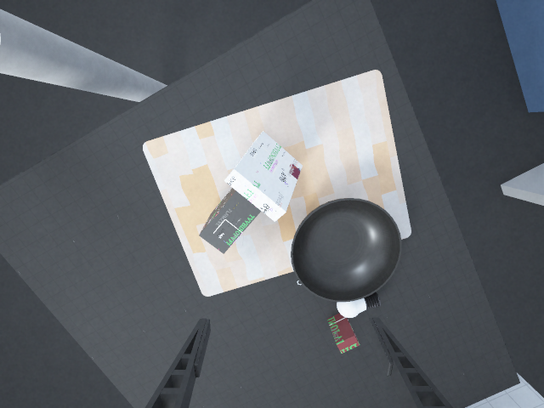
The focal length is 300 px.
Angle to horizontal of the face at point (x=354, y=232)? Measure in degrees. 1
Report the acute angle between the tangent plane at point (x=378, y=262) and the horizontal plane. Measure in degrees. 49
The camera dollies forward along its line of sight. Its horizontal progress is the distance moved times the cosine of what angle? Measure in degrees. 75
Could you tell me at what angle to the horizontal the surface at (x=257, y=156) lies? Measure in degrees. 64
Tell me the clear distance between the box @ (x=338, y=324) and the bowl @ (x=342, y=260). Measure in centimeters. 5.3
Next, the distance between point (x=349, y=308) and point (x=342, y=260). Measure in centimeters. 8.0
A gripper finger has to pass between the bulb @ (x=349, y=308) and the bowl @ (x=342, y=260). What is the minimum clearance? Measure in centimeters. 1.6
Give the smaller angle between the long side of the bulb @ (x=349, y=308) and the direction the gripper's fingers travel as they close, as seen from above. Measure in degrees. 12
